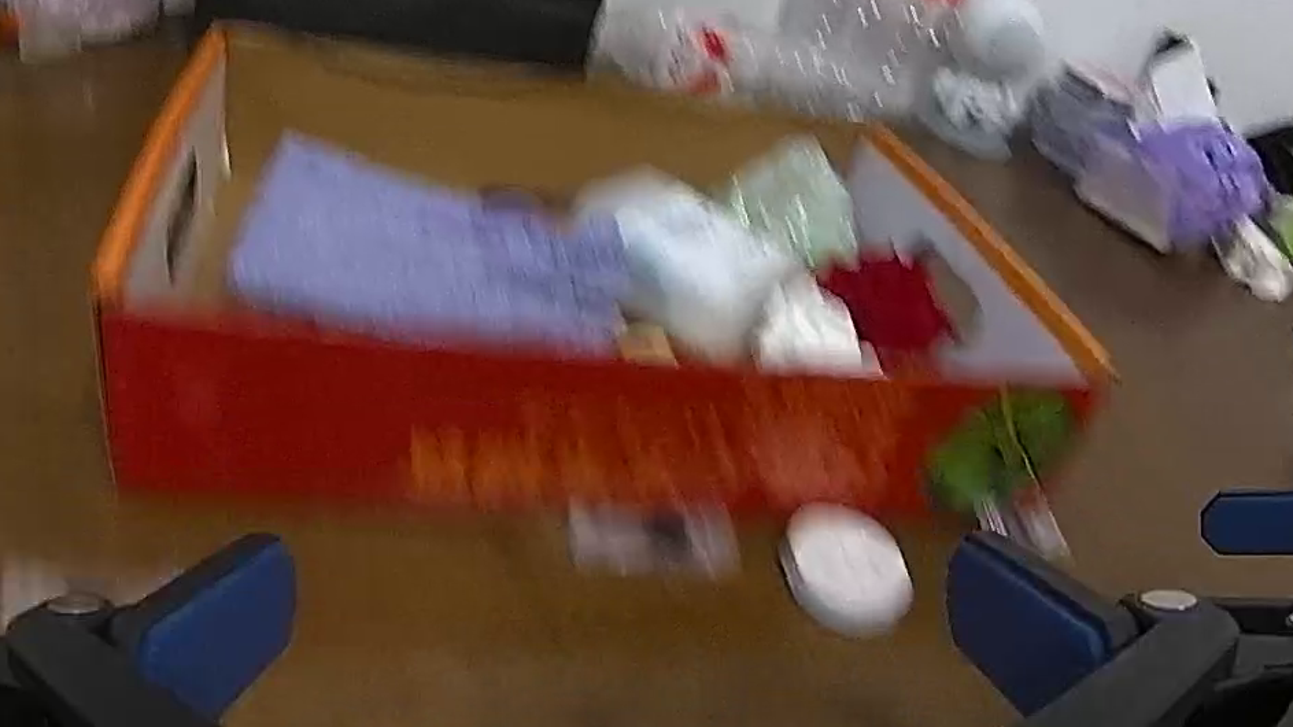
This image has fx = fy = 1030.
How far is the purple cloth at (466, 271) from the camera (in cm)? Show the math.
Actual size ≈ 13.6 cm
Edge pixels: (247, 212), (616, 313)
Size in pixels = √((616 − 247)² + (313 − 212)²) = 383 px
Distance = focal length × actual size ÷ size in pixels = 1030 × 13.6 ÷ 383 = 36.6 cm
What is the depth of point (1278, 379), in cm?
55.2
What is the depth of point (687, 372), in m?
0.29
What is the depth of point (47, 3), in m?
0.55
